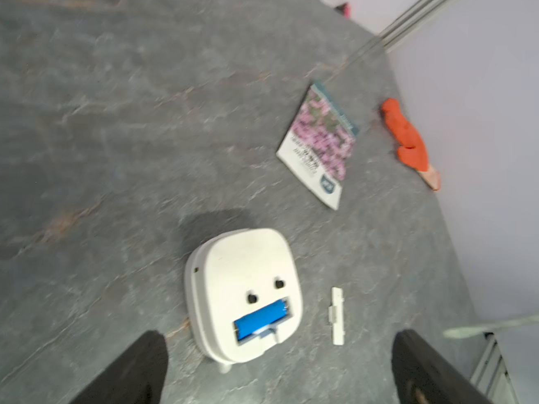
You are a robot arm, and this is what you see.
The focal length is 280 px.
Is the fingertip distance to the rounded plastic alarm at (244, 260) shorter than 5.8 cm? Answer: no
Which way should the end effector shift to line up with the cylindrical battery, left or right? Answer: left
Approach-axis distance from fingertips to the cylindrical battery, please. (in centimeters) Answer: 9.0 cm
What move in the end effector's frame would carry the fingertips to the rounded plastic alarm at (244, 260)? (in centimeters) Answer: 2.5 cm left, 5.9 cm down, 11.0 cm forward
